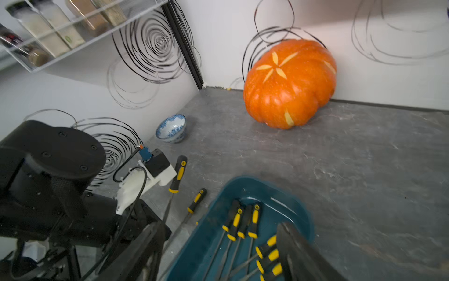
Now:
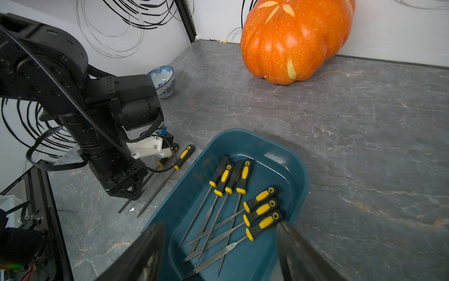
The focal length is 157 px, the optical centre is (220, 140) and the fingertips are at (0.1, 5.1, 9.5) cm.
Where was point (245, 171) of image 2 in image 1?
[256, 215]
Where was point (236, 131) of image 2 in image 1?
[244, 178]
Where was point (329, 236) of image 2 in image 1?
out of view
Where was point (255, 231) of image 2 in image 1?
[269, 279]
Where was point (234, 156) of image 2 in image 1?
[244, 199]
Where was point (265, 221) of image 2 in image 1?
[278, 267]
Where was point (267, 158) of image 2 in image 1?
[275, 201]
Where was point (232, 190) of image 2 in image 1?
[244, 234]
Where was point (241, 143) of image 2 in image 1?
[249, 188]
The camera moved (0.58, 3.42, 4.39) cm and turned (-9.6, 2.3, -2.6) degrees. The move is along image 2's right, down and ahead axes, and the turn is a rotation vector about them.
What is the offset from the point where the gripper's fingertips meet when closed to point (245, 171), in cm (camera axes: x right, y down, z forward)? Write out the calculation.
In image 1: (256, 215)
Lens distortion: small, but non-square pixels can throw off triangulation
Depth ≈ 28.6 cm
Right of the camera ≈ 4.7 cm
Down from the camera ≈ 5.4 cm
From the fingertips = (right, down, depth) − fingertips = (4.7, 5.4, 28.6) − (0.1, 5.1, 9.5) = (4.6, 0.3, 19.1) cm
Between the fingers? no
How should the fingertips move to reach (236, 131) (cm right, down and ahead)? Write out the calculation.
In image 1: (244, 178)
Lens distortion: small, but non-square pixels can throw off triangulation
Depth ≈ 28.5 cm
Right of the camera ≈ 3.0 cm
Down from the camera ≈ -1.4 cm
From the fingertips = (right, down, depth) − fingertips = (3.0, -1.4, 28.5) − (0.1, 5.1, 9.5) = (2.9, -6.5, 19.0) cm
Between the fingers? no
